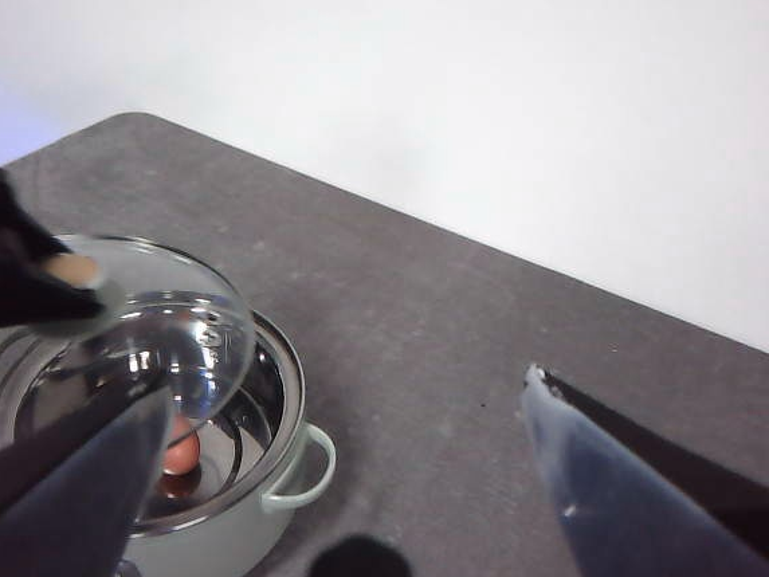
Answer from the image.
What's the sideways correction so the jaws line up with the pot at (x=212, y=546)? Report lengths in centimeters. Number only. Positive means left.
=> 9.5
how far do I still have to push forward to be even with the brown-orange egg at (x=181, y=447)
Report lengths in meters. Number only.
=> 0.317
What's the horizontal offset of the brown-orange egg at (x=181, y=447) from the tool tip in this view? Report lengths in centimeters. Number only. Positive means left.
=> 14.5
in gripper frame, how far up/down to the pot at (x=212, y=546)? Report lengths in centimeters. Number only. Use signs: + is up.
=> -26.5
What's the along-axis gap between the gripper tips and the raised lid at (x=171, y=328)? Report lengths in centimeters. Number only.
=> 36.9
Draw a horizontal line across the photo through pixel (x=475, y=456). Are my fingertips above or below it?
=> above
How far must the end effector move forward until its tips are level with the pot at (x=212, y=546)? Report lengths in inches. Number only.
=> 8.2
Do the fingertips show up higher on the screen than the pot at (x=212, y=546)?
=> yes
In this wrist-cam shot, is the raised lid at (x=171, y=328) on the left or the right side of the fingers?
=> left
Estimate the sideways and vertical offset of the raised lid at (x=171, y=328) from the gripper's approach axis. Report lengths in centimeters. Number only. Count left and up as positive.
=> [15.9, -17.6]
